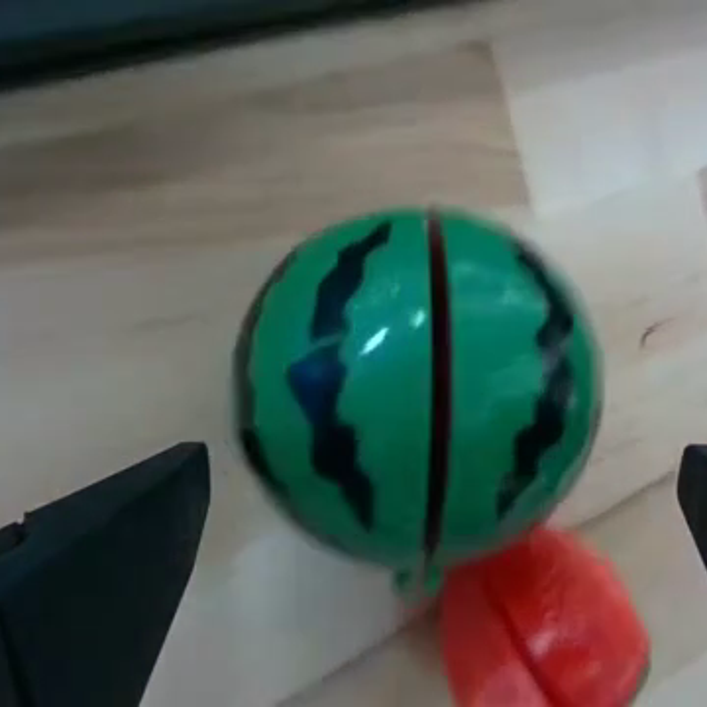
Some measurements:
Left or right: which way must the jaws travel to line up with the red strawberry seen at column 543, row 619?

Measured against the claw, the red strawberry seen at column 543, row 619 lies right.

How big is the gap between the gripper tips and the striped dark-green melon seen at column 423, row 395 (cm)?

Measured at the fingertips, my distance to the striped dark-green melon seen at column 423, row 395 is 2.7 centimetres.

